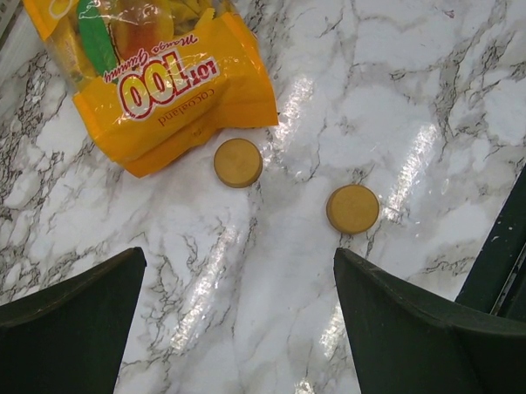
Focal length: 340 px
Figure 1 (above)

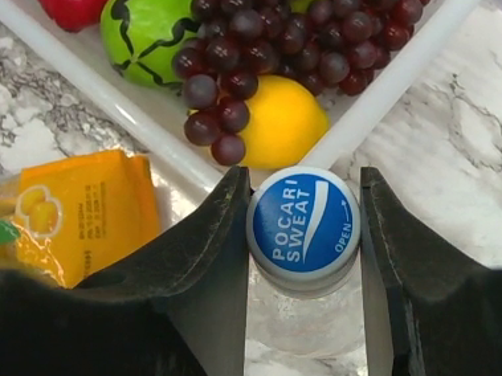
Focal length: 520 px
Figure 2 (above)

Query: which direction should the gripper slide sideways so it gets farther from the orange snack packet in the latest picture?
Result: right
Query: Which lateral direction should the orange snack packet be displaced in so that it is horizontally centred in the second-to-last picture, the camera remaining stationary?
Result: right
